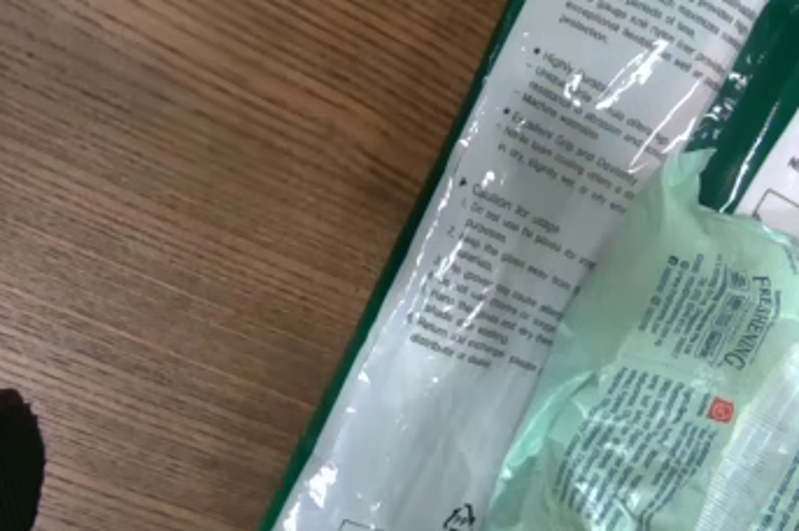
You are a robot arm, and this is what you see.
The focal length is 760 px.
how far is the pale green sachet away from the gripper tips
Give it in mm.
78 millimetres
